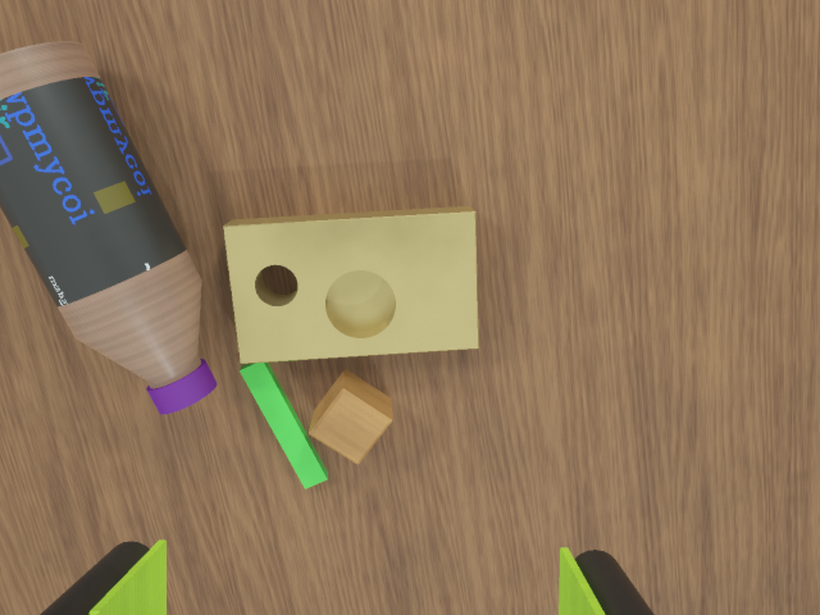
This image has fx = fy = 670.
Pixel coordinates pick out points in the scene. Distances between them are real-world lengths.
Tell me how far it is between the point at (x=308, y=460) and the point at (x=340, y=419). 4.6 cm
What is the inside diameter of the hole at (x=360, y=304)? 3.4 cm
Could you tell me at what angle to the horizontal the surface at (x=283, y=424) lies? 0°
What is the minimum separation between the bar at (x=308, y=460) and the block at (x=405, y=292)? 0.4 cm
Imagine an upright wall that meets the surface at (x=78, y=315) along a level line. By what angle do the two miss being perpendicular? 28°
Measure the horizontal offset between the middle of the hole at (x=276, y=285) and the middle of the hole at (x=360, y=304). 4.1 cm
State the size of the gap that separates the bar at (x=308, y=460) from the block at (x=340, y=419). 0.9 cm
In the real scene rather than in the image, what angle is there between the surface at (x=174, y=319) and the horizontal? 54°
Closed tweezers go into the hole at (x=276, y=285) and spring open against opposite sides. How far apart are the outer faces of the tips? 2.1 cm
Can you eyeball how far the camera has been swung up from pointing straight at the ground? 16°
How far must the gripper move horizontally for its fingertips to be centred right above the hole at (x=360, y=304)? 0.5 cm
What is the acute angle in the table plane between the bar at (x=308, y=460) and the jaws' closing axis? 65°
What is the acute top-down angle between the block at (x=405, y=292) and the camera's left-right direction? 3°
